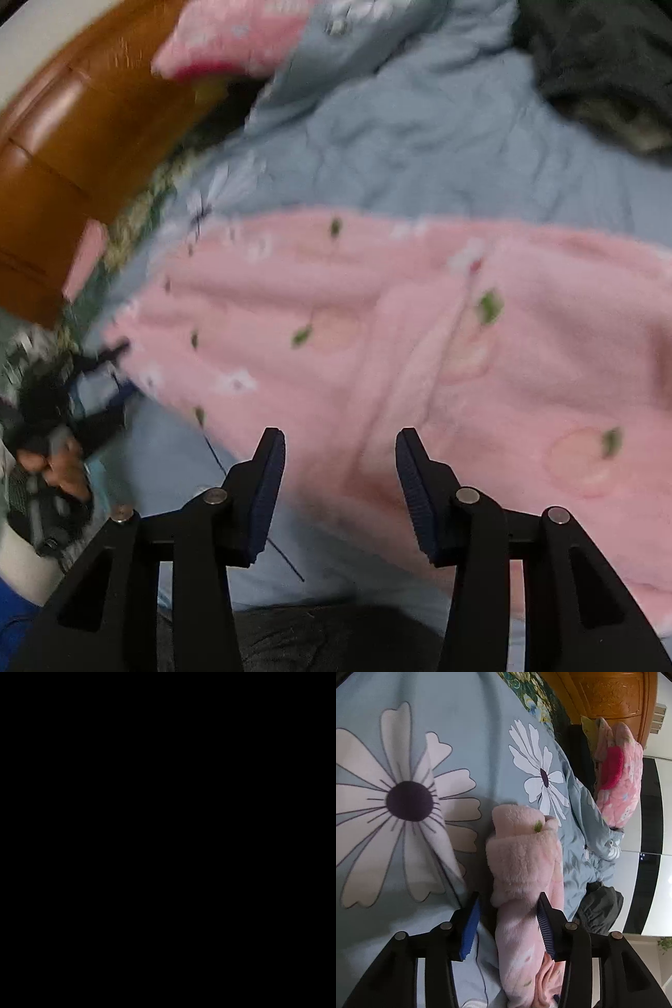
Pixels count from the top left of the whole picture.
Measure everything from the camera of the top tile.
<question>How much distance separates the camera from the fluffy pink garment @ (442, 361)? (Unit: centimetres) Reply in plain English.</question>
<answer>About 14.7 centimetres from the camera.</answer>
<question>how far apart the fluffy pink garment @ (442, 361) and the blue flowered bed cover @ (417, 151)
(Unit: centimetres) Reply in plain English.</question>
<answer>21.7 centimetres or so.</answer>
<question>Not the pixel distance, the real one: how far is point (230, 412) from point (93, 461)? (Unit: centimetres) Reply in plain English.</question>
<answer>About 31.9 centimetres, straight-line.</answer>
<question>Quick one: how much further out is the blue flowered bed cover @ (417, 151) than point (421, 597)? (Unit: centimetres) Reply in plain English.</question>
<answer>My estimate is 11.4 centimetres.</answer>
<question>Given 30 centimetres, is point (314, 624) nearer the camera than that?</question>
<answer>Yep.</answer>
